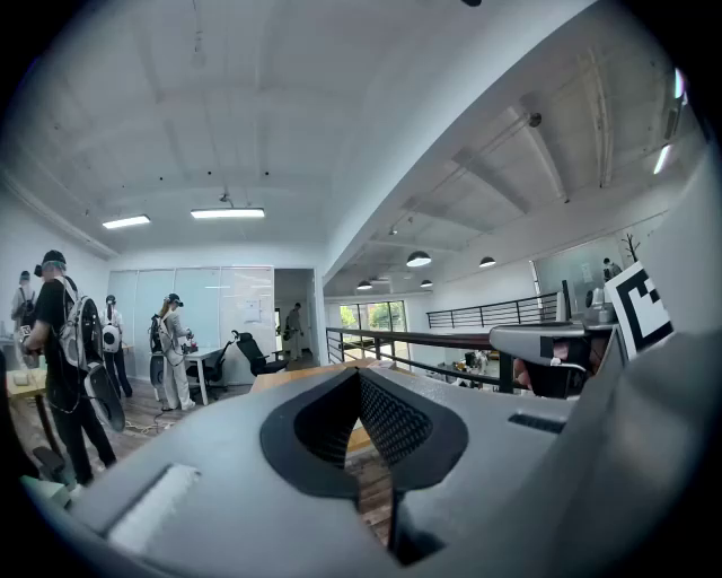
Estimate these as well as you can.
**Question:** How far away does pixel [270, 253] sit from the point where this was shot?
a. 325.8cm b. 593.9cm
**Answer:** a

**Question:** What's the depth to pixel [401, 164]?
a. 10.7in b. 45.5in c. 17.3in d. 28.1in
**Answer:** b

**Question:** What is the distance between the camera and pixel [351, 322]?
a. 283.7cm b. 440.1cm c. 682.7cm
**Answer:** c

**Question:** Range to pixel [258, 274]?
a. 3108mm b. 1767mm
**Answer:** a

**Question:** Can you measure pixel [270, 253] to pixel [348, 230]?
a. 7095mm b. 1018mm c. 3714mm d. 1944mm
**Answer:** d

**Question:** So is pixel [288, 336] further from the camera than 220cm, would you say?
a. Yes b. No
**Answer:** a

